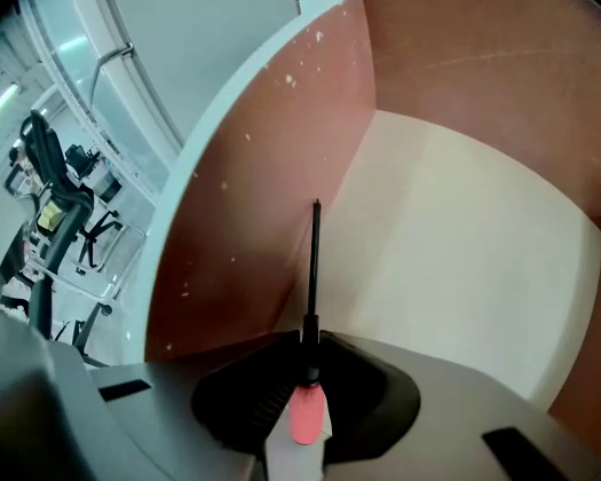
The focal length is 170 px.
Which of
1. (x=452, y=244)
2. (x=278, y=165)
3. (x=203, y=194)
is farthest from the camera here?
(x=452, y=244)

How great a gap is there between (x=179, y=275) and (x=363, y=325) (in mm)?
102

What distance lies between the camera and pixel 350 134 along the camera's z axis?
0.10 metres

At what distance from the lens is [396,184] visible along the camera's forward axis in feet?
0.35

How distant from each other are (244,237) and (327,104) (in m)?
0.07

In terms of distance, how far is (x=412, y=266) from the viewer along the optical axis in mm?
95

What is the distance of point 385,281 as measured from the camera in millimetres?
99

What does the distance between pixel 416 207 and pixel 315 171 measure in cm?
7.2

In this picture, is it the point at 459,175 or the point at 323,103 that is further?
the point at 459,175

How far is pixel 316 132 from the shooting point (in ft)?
0.24

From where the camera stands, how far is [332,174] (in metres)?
0.10

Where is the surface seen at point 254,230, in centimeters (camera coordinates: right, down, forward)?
(-1.8, -0.4, 6.7)

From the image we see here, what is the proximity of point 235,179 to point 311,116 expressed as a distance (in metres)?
0.05

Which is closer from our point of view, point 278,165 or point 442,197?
point 278,165

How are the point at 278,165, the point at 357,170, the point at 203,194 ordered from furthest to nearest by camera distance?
the point at 357,170 → the point at 278,165 → the point at 203,194

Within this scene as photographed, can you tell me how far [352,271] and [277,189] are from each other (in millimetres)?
71

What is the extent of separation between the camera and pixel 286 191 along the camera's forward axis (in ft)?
0.24

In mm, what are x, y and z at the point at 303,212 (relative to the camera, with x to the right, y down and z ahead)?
(2, -16, 97)

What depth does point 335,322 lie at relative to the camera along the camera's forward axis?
104 millimetres

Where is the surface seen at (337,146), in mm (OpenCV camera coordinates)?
(21, -57, 96)

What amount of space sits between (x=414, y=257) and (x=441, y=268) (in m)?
0.02

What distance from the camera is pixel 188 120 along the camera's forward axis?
0.26 meters

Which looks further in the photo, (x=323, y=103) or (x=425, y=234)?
(x=425, y=234)
